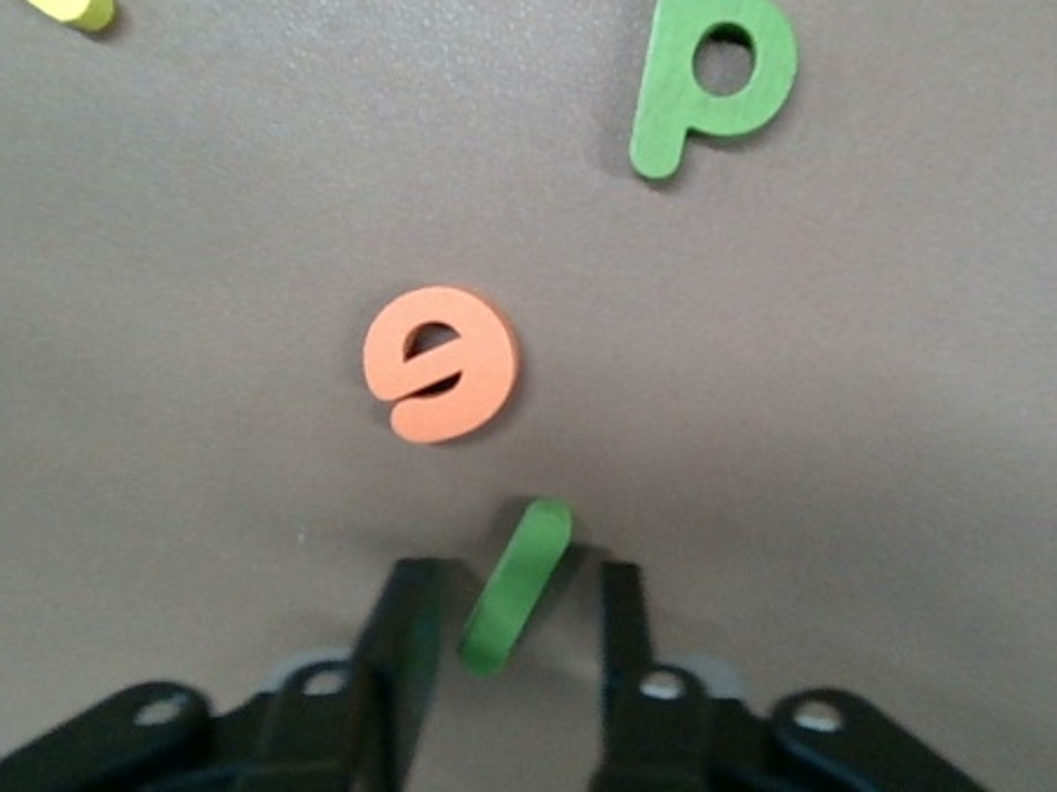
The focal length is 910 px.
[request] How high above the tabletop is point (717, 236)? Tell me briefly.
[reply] Its height is 0 millimeters.
